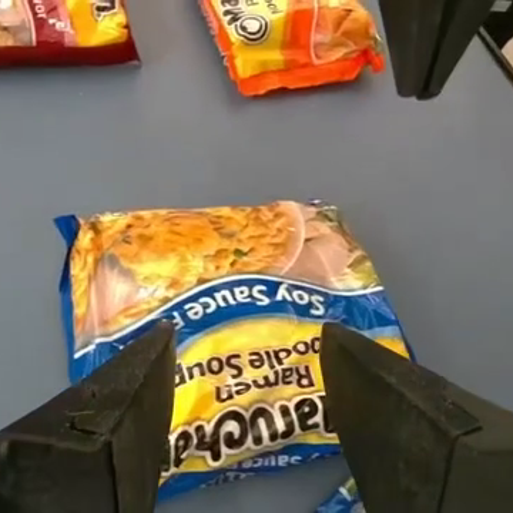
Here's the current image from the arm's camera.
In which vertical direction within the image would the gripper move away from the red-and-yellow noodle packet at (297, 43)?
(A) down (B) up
(A)
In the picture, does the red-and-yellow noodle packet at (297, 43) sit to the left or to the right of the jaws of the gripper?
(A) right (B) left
(A)
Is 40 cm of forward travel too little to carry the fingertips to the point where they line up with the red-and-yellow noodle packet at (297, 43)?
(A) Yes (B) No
(B)
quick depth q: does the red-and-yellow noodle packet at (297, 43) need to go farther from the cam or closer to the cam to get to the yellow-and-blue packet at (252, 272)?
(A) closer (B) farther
(A)
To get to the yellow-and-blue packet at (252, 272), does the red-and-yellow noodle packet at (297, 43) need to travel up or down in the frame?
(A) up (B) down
(B)
